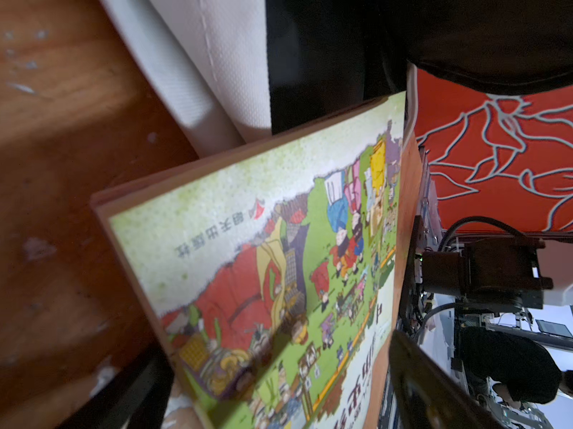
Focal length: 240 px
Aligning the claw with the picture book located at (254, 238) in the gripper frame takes 0.01 metres to the left and 0.04 metres up.
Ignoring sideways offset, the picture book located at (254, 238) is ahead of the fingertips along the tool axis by 0.01 metres.
